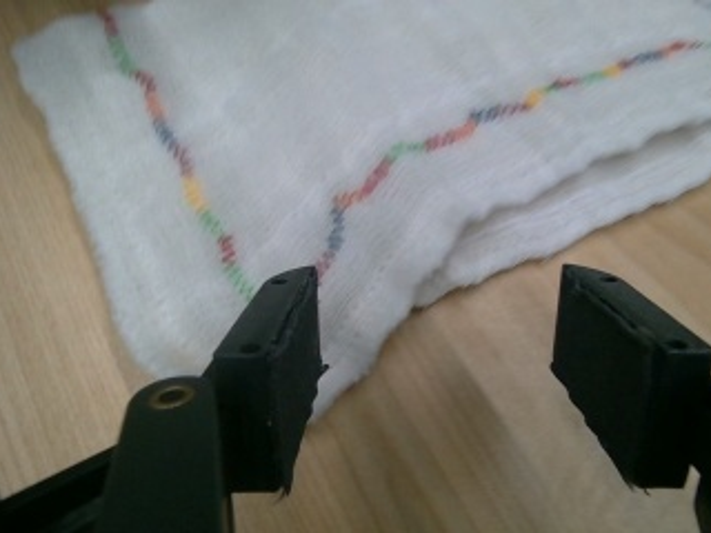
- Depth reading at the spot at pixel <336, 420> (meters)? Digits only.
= 0.12
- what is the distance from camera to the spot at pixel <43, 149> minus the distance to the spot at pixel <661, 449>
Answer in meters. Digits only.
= 0.09
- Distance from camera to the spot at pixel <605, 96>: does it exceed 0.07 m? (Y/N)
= Y
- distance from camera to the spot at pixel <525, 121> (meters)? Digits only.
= 0.16
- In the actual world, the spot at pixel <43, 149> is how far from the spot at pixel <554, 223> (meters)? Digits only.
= 0.16
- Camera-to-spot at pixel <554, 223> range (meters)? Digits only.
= 0.15
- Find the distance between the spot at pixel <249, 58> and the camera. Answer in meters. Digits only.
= 0.17
